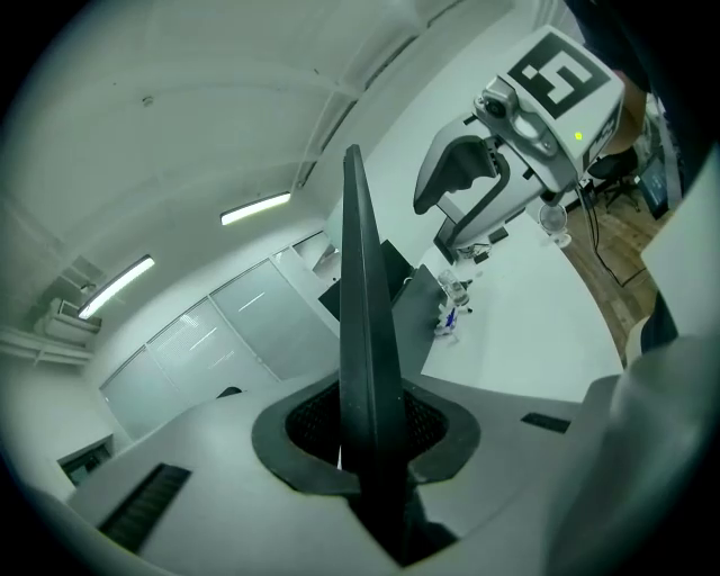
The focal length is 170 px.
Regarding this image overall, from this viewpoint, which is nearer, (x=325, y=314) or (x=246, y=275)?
(x=246, y=275)

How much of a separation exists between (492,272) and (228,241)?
3.608 meters

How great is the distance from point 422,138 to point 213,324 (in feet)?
13.588

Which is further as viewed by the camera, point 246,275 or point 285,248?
point 285,248

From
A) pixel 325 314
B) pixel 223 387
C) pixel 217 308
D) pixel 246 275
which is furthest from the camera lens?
pixel 325 314

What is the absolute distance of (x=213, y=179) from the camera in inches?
70.66

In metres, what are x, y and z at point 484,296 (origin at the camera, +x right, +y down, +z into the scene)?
(0.573, 0.044, 0.673)

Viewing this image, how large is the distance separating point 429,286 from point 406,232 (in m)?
2.425

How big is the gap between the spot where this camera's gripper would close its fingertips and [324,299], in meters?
0.588

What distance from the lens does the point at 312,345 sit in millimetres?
2748

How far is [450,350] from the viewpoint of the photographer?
1.913 feet

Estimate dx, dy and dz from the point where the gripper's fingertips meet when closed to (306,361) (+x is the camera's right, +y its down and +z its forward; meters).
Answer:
(-0.858, 1.176, 2.485)

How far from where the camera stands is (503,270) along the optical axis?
2.278 feet

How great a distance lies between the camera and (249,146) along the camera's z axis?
1.790 meters

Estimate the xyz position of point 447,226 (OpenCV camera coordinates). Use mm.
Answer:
(762, -518, 1324)

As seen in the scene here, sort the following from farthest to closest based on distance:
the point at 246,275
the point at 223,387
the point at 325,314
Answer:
the point at 325,314 > the point at 246,275 > the point at 223,387

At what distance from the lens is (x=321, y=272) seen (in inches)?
142.76

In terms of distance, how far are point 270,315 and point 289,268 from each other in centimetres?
97.2

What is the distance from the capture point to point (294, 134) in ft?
6.951

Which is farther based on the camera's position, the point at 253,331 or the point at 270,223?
the point at 270,223

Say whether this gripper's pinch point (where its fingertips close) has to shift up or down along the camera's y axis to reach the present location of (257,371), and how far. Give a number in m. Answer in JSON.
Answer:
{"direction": "down", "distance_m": 1.199}

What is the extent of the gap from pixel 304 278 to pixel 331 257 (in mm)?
1041

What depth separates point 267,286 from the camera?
2.721 meters

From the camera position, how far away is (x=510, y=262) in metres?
0.689

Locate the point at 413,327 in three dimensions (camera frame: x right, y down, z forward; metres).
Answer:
(0.220, 0.165, 0.655)

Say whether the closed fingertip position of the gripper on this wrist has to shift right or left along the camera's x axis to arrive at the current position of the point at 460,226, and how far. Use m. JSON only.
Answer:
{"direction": "right", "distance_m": 0.084}

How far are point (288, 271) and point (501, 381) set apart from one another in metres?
3.236
